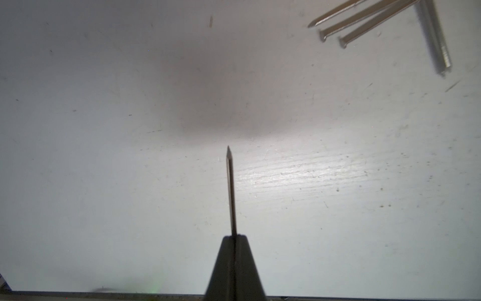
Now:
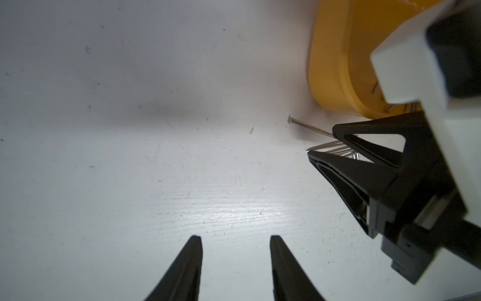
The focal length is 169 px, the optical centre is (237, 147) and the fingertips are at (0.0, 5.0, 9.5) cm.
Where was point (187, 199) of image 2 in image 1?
[161, 132]
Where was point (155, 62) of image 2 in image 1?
out of view
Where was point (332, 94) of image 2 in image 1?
out of view
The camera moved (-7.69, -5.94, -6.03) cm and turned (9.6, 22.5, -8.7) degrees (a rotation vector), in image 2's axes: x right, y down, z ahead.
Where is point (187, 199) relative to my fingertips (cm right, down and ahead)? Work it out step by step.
Match in image 1: (161, 132)
Lens distortion: small
Corrected for the turn = (161, 132) rotated by (-9.6, -22.5, 8.7) degrees = (61, 139)
Shift in x = 61 − 187 = -126 px
Pixels from centre = 61 − 237 = -176 px
Depth = (focal length × move right − pixels from centre × move ahead) / shift = (169 × (-7.69) − (-176) × (-6.03)) / (-126) = (-1299.61 − 1061.28) / (-126) = -2360.89 / (-126) = 18.7 cm
Right of the camera ≈ -5.6 cm
Down from the camera ≈ 5.4 cm
Offset = (right, down, depth) − fingertips = (-5.6, 5.4, 18.7) − (0.0, 5.0, 9.5) = (-5.6, 0.4, 9.2) cm
Is that point where the fingertips would close? no
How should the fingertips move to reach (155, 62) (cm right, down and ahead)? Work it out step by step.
Match in image 1: out of view, so can't triangulate
Depth ≈ 16.3 cm
Right of the camera ≈ -8.0 cm
Down from the camera ≈ -7.7 cm
Offset = (right, down, depth) − fingertips = (-8.0, -7.7, 16.3) − (0.0, 5.0, 9.5) = (-8.0, -12.7, 6.8) cm
Is that point where the fingertips would close? no
